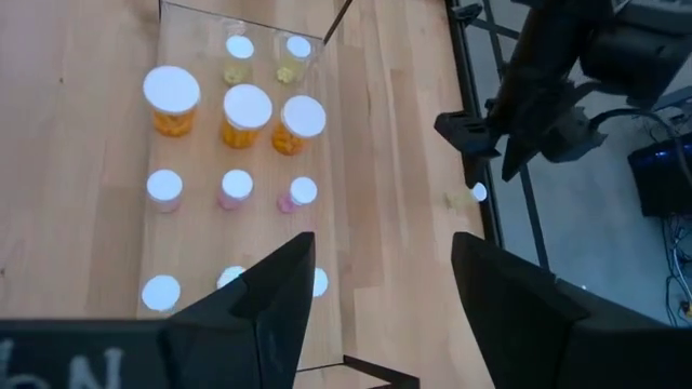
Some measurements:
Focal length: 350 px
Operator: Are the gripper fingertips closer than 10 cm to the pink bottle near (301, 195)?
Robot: No
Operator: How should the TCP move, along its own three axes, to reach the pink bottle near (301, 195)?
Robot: 5.3 cm left, 6.4 cm down and 21.9 cm forward
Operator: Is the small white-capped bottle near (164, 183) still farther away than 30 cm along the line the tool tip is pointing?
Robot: No
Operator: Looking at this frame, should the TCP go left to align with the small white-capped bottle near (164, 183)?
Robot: Yes
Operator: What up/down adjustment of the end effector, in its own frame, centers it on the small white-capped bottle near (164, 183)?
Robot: 3.7 cm down
